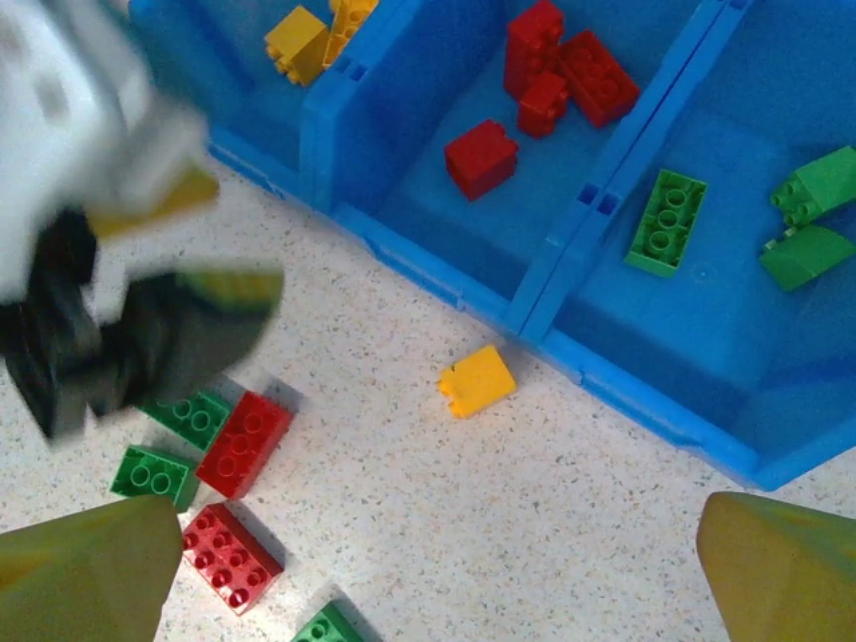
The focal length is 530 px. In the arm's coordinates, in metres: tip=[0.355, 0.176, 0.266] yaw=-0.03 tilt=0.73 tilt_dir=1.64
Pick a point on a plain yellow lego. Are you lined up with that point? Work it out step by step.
Plain yellow lego: pixel (479, 380)
Going straight down, the gripper lands at: (474, 484)
Error right in the image ≈ 0.006 m
Error up in the image ≈ 0.062 m
Image right, in the arm's axes = (cos(yaw), sin(yaw)) = (cos(-0.03), sin(-0.03)) = (1.000, -0.030)
Image up, in the arm's axes = (-sin(yaw), cos(yaw)) = (0.030, 1.000)
Move = error right × image right + error up × image up = 0.006 × (1.000, -0.030) + 0.062 × (0.030, 1.000) = (0.008, 0.062) m
New position = tip + move = (0.355, 0.176) + (0.008, 0.062) = (0.363, 0.238) m
Distance to move = √(0.008² + 0.062²) = 0.063 m
Lined up (within 0.02 m)? 0.063 ≥ 0.02, so no
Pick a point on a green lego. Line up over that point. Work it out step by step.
Green lego: pixel (809, 250)
Going straight down, the gripper lands at: (474, 484)
Error right in the image ≈ 0.210 m
Error up in the image ≈ 0.134 m
Image right, in the arm's axes = (cos(yaw), sin(yaw)) = (cos(-0.03), sin(-0.03)) = (1.000, -0.030)
Image up, in the arm's axes = (-sin(yaw), cos(yaw)) = (0.030, 1.000)
Move = error right × image right + error up × image up = 0.210 × (1.000, -0.030) + 0.134 × (0.030, 1.000) = (0.214, 0.128) m
New position = tip + move = (0.355, 0.176) + (0.214, 0.128) = (0.569, 0.304) m
Distance to move = √(0.214² + 0.128²) = 0.249 m
Lined up before the move (within 0.02 m)? 0.249 ≥ 0.02, so no
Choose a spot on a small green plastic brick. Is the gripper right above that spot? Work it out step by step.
Small green plastic brick: pixel (658, 248)
Going straight down, the gripper lands at: (474, 484)
Error right in the image ≈ 0.124 m
Error up in the image ≈ 0.145 m
Image right, in the arm's axes = (cos(yaw), sin(yaw)) = (cos(-0.03), sin(-0.03)) = (1.000, -0.030)
Image up, in the arm's axes = (-sin(yaw), cos(yaw)) = (0.030, 1.000)
Move = error right × image right + error up × image up = 0.124 × (1.000, -0.030) + 0.145 × (0.030, 1.000) = (0.128, 0.141) m
New position = tip + move = (0.355, 0.176) + (0.128, 0.141) = (0.483, 0.317) m
Distance to move = √(0.128² + 0.141²) = 0.190 m
Lined up (within 0.02 m)? 0.190 ≥ 0.02, so no
